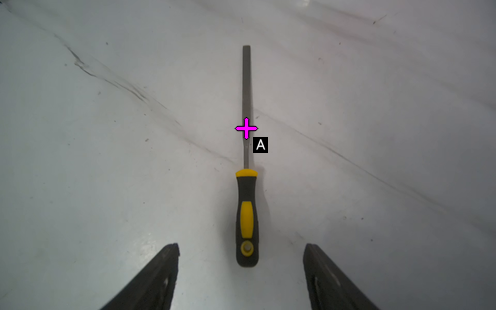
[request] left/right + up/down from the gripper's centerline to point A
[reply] right: 2 mm, then up: 39 mm
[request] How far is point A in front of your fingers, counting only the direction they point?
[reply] 83 mm
